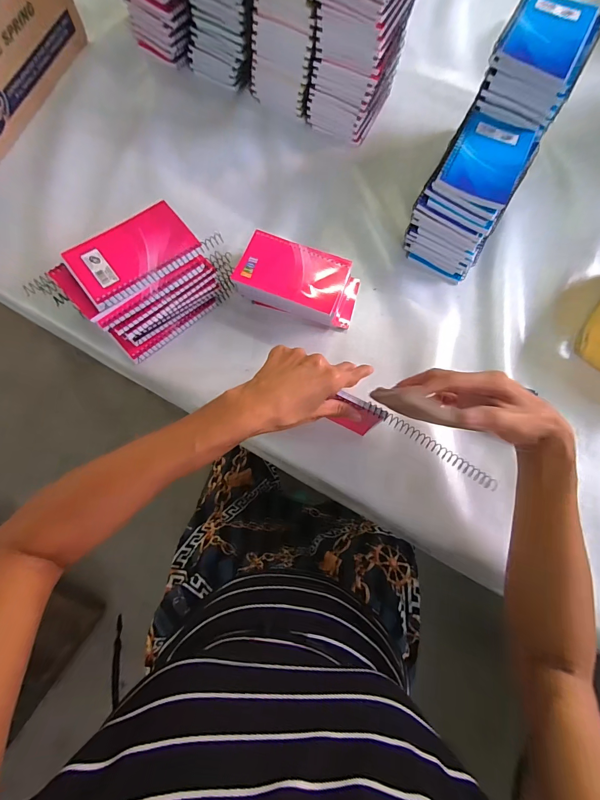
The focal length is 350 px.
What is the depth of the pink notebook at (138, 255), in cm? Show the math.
Edge pixels: (78, 283), (178, 217)
True span ≈ 13.4 cm
Span in the image = √((178 - 78)² + (283 - 217)²) = 120 px
Distance from the camera = focal length × true span / span in the image = 350 × 13.4 / 120 = 39.1 cm
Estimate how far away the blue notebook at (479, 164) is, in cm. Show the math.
Edge pixels: (513, 126), (476, 202)
True span ≈ 9.9 cm
Span in the image = √((513 - 476)² + (202 - 126)²) = 85 px
Distance from the camera = focal length × true span / span in the image = 350 × 9.9 / 85 = 40.8 cm
